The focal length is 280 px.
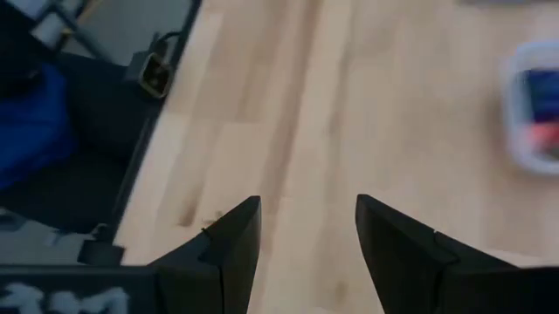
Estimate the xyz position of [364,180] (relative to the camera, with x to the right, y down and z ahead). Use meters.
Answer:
(0.086, 0.022, 0.288)

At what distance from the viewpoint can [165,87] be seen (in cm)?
37.7

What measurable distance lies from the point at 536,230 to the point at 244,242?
28.5 centimetres

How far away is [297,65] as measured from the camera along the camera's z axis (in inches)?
13.83

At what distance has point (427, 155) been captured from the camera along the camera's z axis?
282mm

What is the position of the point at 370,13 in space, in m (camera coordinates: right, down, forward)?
(0.114, -0.183, 0.353)

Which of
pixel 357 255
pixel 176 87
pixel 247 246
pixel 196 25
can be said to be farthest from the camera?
pixel 196 25

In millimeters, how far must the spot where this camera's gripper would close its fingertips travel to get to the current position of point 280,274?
192

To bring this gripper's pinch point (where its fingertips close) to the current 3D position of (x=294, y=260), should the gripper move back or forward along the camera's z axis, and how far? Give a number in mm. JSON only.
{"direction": "forward", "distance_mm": 168}

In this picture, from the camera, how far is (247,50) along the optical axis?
37.6 centimetres

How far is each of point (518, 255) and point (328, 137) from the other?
19.7 centimetres

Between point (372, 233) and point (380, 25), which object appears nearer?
point (372, 233)

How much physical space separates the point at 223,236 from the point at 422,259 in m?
0.047

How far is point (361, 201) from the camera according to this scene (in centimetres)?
9.9

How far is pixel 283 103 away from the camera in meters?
0.339

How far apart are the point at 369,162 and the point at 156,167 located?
9.91 inches

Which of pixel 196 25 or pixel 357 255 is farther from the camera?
pixel 196 25

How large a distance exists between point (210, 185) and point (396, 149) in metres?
0.207

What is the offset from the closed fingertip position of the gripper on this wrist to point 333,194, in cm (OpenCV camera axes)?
(4.4, 1.8, 18.1)

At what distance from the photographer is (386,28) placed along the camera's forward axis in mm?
341

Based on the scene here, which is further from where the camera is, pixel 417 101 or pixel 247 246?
pixel 417 101

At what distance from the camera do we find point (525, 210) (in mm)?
248

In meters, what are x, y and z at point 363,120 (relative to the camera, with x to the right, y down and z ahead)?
(0.091, -0.042, 0.309)

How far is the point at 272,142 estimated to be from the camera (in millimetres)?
325

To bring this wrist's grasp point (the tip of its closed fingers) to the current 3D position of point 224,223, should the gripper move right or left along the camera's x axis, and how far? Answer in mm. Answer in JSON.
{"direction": "left", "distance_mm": 26}

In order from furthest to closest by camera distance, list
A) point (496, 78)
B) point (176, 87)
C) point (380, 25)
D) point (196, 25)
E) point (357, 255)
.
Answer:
point (196, 25) > point (176, 87) > point (380, 25) > point (496, 78) > point (357, 255)

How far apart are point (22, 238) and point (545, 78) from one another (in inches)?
60.39
